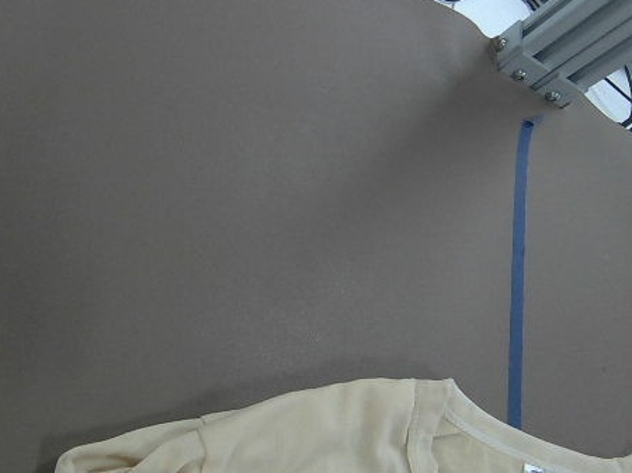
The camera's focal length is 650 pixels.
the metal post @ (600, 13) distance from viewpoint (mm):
423
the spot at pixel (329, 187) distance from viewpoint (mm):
359
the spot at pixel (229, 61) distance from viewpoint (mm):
355
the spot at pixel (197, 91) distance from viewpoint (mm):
336
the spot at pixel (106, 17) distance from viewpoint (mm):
323
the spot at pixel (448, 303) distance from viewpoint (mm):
373
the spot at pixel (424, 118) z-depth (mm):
420
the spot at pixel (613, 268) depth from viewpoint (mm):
464
